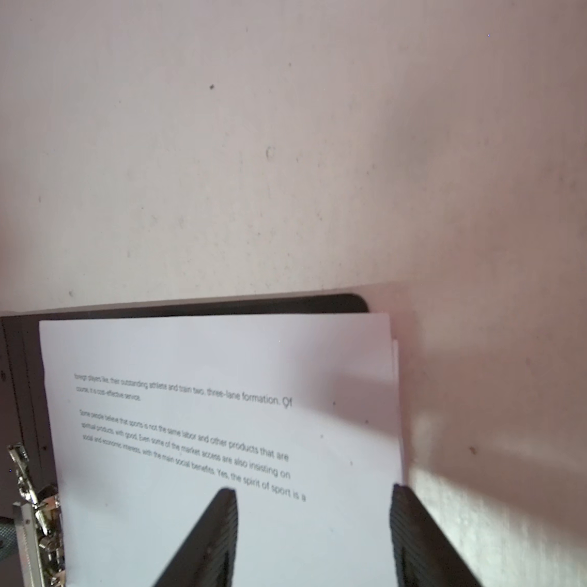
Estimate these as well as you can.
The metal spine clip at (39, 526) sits two hundred eighteen millimetres from the gripper's fingertips.
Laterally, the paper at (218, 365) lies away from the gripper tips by thirty-six millimetres left.
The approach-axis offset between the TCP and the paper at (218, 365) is fifty-four millimetres.
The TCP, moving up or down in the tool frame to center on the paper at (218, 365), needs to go six millimetres up.
